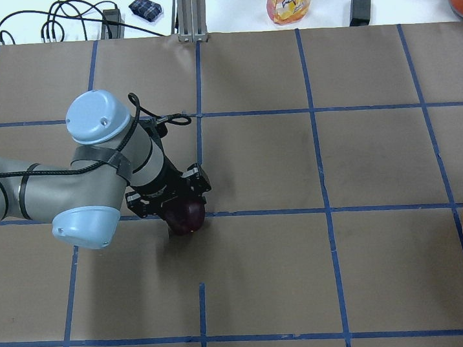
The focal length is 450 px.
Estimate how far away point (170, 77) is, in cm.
103.3
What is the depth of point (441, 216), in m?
0.86
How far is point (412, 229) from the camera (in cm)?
84.7
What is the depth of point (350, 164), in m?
0.91
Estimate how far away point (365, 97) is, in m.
0.98
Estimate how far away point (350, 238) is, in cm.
84.7
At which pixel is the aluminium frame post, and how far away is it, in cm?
(192, 25), 102.6 cm
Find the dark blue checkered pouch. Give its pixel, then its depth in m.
(143, 8), 1.211 m
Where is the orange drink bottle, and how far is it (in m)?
(282, 6), 1.146 m
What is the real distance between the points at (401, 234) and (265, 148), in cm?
31.3
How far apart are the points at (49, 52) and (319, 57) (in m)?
0.64
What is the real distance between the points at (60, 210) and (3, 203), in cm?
6.7
